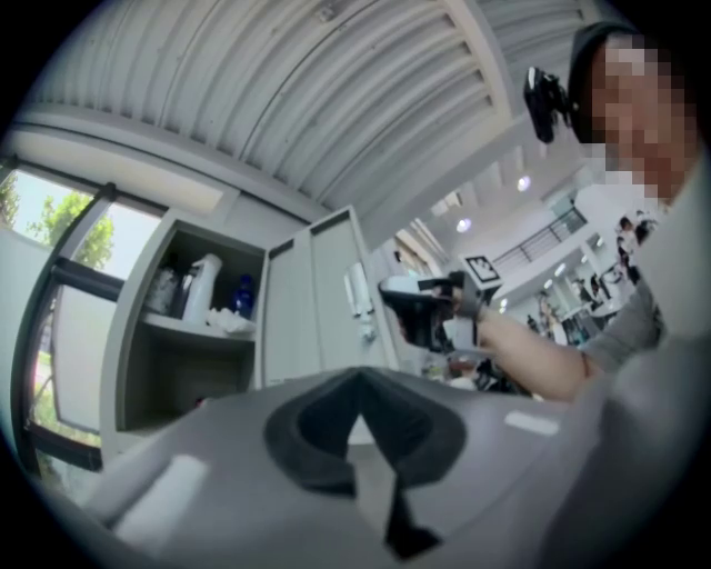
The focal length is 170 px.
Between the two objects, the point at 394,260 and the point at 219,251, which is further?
the point at 394,260

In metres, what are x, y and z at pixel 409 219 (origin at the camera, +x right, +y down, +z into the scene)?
(0.490, -0.621, 1.476)

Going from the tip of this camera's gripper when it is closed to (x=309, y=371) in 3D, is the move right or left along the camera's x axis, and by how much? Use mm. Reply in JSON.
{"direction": "left", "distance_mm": 78}

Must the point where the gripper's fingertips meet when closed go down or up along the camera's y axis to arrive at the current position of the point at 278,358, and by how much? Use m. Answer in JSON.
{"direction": "down", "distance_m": 0.077}

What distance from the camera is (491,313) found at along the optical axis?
0.675ft

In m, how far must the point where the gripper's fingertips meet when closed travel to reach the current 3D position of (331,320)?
0.144

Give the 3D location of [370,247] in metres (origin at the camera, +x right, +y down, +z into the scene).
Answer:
(0.139, -0.400, 1.724)

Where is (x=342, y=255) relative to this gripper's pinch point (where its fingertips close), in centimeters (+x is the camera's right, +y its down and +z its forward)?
(-3.3, -10.7, 18.0)

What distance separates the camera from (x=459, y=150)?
3.344ft

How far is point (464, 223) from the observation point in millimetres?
5340

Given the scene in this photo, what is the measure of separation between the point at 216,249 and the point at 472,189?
20.195 ft

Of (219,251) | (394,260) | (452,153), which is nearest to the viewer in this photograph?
(219,251)

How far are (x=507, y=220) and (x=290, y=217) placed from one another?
6.970m

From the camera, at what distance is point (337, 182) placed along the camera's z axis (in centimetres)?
130.3

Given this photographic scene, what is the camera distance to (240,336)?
1.032 ft

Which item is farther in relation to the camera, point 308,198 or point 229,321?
point 308,198

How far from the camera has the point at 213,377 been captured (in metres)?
0.415

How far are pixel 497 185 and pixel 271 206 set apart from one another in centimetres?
622.6

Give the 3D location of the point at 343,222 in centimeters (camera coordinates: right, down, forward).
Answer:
(-2.7, -12.7, 32.6)

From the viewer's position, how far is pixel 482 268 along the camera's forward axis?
0.218m

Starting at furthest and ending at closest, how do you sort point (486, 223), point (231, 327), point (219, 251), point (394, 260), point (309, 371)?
point (486, 223)
point (394, 260)
point (219, 251)
point (231, 327)
point (309, 371)

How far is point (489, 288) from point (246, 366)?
590 mm

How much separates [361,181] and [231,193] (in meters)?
1.035

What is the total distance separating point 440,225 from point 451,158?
4.895m

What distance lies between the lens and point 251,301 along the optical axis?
47.5 cm

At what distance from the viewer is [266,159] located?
998 mm

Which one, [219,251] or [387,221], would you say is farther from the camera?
[387,221]
